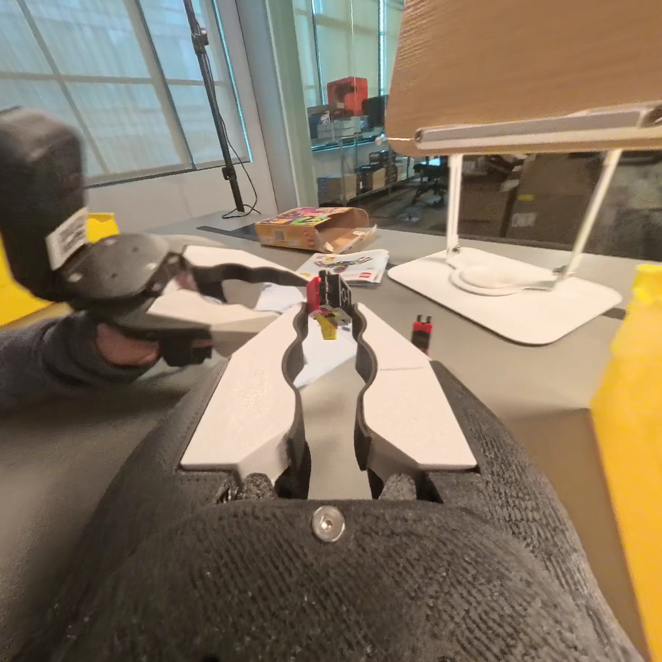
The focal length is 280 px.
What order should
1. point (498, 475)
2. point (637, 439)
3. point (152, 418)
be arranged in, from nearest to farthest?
point (498, 475), point (637, 439), point (152, 418)

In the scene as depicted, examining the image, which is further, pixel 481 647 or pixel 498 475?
pixel 498 475

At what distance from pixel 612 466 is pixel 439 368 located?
156mm

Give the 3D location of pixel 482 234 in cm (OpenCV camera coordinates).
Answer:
(138.4, -88.3, 253.7)

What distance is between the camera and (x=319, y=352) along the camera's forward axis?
27.9 cm

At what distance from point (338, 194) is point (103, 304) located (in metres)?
3.954

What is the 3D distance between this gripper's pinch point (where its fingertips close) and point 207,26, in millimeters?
3961

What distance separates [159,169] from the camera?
2.666 m

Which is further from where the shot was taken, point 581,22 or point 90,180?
point 90,180

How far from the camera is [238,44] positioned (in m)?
2.804

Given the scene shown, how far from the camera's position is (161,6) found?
2.349 meters

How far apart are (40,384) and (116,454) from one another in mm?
90

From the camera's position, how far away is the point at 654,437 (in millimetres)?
124

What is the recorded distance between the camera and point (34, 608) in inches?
5.51

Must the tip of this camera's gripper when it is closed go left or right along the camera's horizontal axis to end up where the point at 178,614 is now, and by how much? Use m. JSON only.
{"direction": "left", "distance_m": 0.022}

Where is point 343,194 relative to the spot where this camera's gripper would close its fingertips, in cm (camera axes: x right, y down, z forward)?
(16.8, -174.8, 344.4)

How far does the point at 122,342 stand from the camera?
0.689ft

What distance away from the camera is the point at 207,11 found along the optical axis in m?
2.592

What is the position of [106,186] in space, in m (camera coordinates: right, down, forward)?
(-1.903, -1.224, 2.356)

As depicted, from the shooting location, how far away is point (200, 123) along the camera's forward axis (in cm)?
281.4

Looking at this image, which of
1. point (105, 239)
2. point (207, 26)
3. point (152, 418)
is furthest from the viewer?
point (207, 26)

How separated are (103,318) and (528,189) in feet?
9.333

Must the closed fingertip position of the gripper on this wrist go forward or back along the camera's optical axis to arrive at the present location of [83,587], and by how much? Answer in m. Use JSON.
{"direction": "back", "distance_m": 0.107}

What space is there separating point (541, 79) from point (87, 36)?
3385 millimetres

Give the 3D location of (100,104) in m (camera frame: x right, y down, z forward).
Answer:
(-1.863, -1.832, 2.244)

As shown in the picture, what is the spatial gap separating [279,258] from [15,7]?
308.7cm

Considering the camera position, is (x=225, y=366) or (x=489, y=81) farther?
(x=489, y=81)
